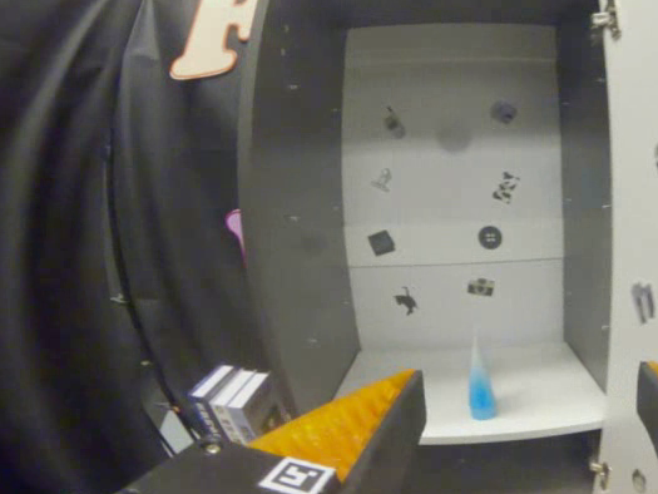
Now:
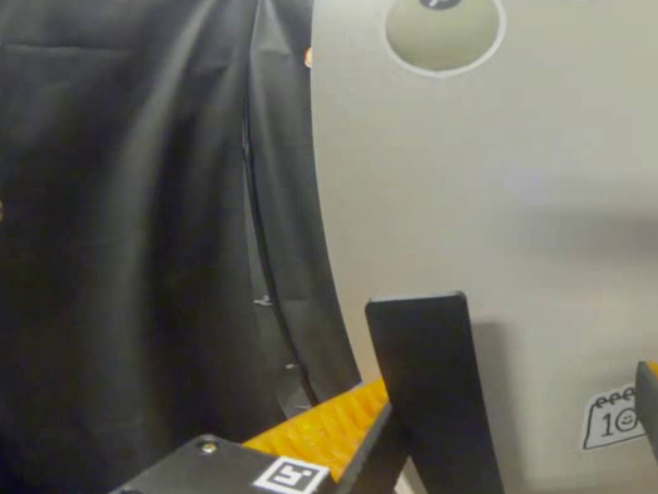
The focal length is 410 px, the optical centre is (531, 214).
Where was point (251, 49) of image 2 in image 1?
[125, 52]
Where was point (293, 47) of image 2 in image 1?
[163, 53]
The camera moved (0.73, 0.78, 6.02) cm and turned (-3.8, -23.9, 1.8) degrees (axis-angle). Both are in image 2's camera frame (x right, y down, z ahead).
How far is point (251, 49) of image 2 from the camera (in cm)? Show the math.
In image 1: (125, 52)
Lens distortion: too large to triangulate
Depth by eye ≈ 68.5 cm
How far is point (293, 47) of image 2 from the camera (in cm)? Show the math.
In image 1: (163, 53)
Lens distortion: too large to triangulate
Depth by eye ≈ 71.3 cm
